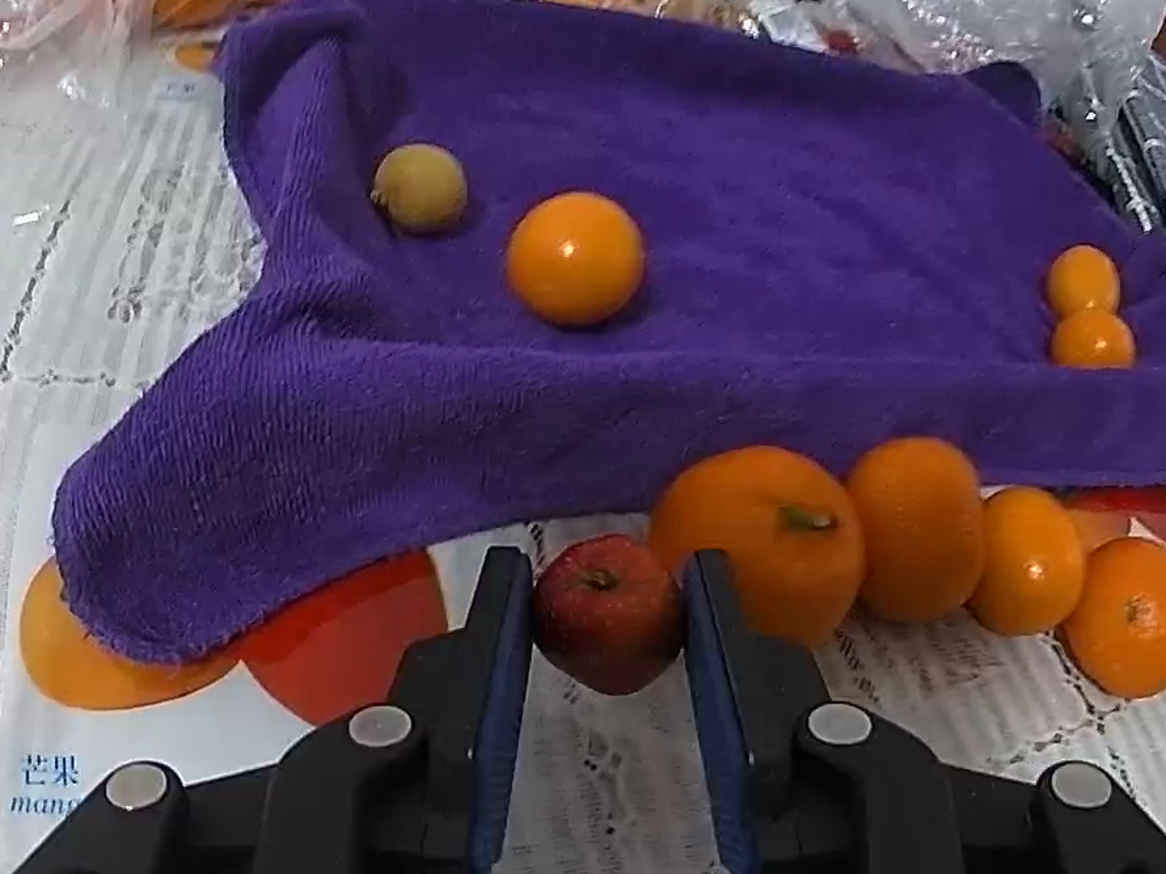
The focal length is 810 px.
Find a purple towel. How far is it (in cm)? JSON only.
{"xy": [750, 194], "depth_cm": 28.5}
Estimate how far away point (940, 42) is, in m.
0.392
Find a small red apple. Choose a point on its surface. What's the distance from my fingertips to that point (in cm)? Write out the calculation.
Where the fingertips would meet: pixel (602, 575), depth ≈ 13.1 cm
Small red apple: pixel (608, 609), depth ≈ 11.0 cm
Ahead = object depth − fingertip depth = 11.0 − 13.1 = -2.1 cm
Right of the fingertips ≈ 0.1 cm
Down from the fingertips ≈ 0.0 cm
Distance = √(ahead² + right² + down²) = √((-2.1)² + 0.1² + 0.0²) = 2.1 cm
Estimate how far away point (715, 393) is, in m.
0.159
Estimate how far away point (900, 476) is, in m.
0.156
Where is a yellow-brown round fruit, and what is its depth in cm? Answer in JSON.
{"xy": [422, 188], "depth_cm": 20.7}
